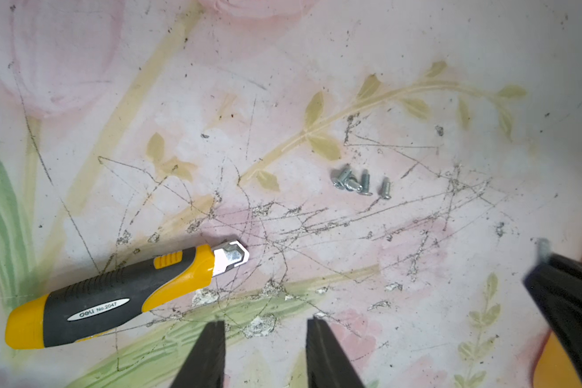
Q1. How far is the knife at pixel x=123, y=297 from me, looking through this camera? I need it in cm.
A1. It's about 19.6 cm away.

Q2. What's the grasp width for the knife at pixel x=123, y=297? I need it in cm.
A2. About 3.3 cm.

